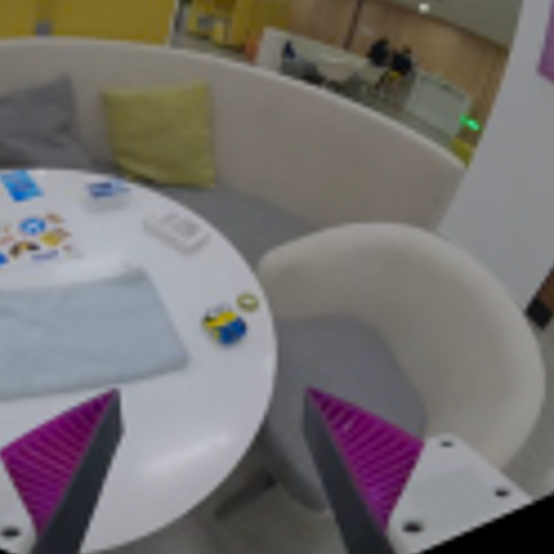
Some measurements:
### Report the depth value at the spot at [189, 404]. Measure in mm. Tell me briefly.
Relative to the camera, the spot at [189, 404] sits at a depth of 494 millimetres.

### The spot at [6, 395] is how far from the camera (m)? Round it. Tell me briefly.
Measured from the camera, the spot at [6, 395] is 0.39 metres away.

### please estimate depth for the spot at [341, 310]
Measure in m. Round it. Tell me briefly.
The depth of the spot at [341, 310] is 1.05 metres.

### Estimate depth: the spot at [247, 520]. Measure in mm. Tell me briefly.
The spot at [247, 520] sits 1011 millimetres from the camera.

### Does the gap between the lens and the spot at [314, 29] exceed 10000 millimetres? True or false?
false

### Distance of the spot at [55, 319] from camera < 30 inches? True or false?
true

